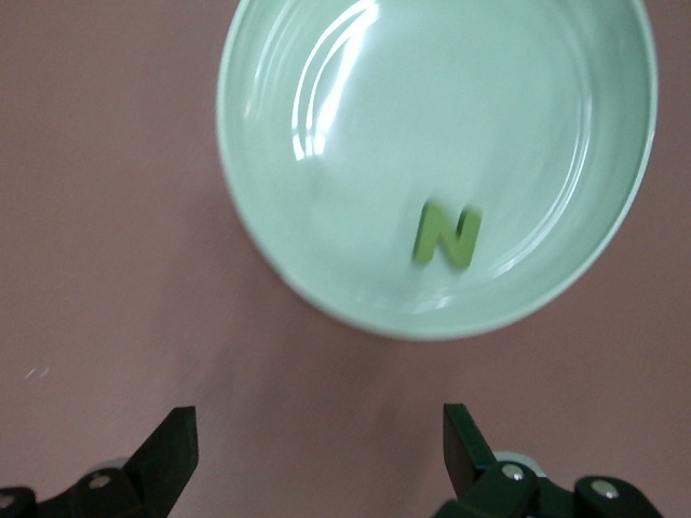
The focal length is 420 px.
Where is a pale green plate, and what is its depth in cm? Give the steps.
Pixel: (365, 110)
Edges: (225, 169), (644, 169)
Apparent size = 644 − 225 = 419 px
True size ≈ 19.3 cm
Distance from the camera = focal length × true size / apparent size = 420 × 19.3 / 419 = 19.3 cm
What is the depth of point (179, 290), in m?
0.21
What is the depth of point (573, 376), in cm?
24.3
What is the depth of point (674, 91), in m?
0.22
